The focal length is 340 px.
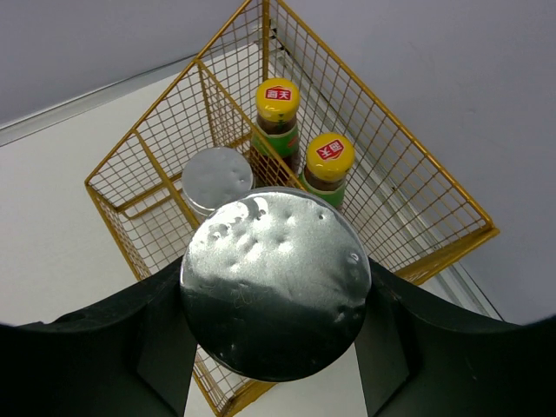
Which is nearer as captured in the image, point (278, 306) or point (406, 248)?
point (278, 306)

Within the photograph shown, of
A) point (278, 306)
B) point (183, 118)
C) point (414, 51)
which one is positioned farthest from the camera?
point (183, 118)

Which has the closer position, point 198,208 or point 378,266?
point 378,266

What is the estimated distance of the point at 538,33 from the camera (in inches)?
10.30

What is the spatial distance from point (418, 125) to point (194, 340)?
39.1 centimetres

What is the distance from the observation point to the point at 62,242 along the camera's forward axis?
431 mm

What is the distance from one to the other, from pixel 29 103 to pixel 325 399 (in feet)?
1.865

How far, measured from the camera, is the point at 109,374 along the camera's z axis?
0.065m

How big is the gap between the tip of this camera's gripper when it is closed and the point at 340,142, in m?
0.116

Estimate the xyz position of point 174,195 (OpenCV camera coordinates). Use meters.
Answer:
(-0.087, -0.010, 0.295)

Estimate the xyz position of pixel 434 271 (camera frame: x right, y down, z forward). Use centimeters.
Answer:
(10.5, 4.2, 22.3)

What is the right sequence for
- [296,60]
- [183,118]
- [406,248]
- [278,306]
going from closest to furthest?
[278,306] < [406,248] < [183,118] < [296,60]

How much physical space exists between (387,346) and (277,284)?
0.034 m

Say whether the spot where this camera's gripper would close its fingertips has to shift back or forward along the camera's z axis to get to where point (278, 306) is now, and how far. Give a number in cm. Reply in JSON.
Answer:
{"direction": "back", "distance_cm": 4.9}

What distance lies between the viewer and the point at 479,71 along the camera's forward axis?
0.317m

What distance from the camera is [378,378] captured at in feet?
0.322

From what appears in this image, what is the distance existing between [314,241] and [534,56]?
0.952 feet

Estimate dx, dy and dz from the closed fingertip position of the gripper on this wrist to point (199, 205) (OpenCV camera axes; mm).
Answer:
(-57, -22, 111)

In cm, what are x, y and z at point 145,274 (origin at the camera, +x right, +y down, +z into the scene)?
(-13.9, 7.3, 36.7)

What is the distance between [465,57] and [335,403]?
0.380 m

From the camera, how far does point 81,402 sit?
0.061 meters

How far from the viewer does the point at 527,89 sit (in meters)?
0.288

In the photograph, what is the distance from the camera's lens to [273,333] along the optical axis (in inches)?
3.94

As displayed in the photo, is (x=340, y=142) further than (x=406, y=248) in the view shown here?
No

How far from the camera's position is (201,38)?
55.6 cm

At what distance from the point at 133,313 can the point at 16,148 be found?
53.4 cm

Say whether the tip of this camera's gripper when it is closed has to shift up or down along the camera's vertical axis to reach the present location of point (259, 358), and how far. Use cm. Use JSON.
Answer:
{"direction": "down", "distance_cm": 2.4}
